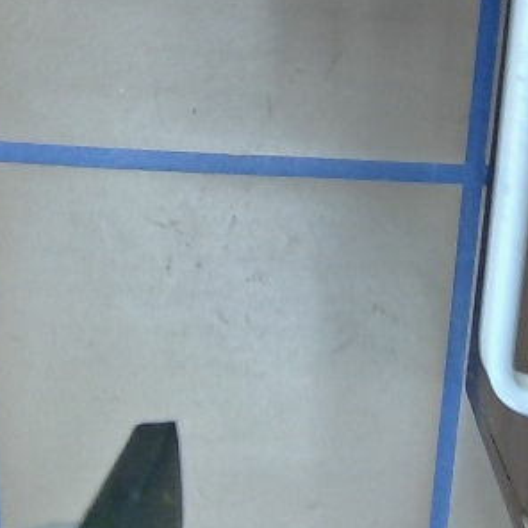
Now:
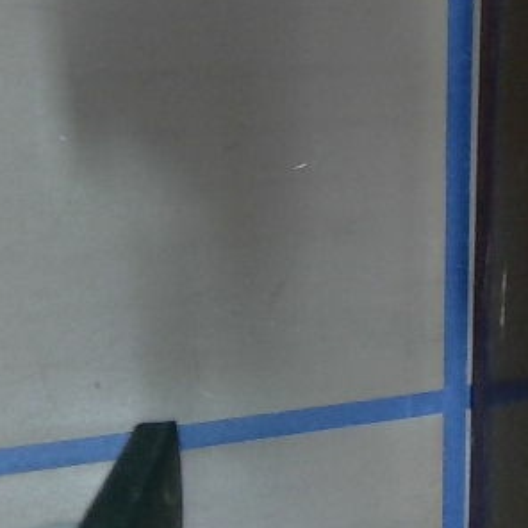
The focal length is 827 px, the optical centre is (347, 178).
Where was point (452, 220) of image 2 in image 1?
[485, 19]
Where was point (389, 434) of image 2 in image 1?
[415, 193]
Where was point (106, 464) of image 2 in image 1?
[194, 175]
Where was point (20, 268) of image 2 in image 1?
[146, 12]
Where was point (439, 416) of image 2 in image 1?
[459, 186]
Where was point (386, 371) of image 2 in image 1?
[417, 140]
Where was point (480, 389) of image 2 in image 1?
[492, 163]
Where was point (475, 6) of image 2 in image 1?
out of view
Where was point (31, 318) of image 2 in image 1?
[151, 52]
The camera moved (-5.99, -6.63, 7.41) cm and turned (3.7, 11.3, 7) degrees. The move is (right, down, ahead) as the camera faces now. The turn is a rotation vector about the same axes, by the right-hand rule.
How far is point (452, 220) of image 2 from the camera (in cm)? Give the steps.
In image 1: (485, 19)
Lens distortion: small
Corrected for the turn = (485, 19) rotated by (-3.7, -11.3, -7) degrees = (304, 70)
Parallax in y = 70 - 220 = -150 px
Pixels from centre = 70 - 178 = -108 px
Depth = (focal length * move down - pixels from centre * move ahead) / parallax = (827 * (-6.63) - (-108) * 7.41) / (-150) = (-5483.01 - (-800.28)) / (-150) = -4682.73 / (-150) = 31.2 cm
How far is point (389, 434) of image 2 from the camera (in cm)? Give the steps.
In image 1: (415, 193)
Lens distortion: small
Corrected for the turn = (415, 193) rotated by (-3.7, -11.3, -7) degrees = (256, 248)
Parallax in y = 248 - 434 = -186 px
Pixels from centre = 248 - 178 = 70 px
Depth = (focal length * move down - pixels from centre * move ahead) / parallax = (827 * (-6.63) - 70 * 7.41) / (-186) = (-5483.01 - 518.7) / (-186) = -6001.71 / (-186) = 32.3 cm
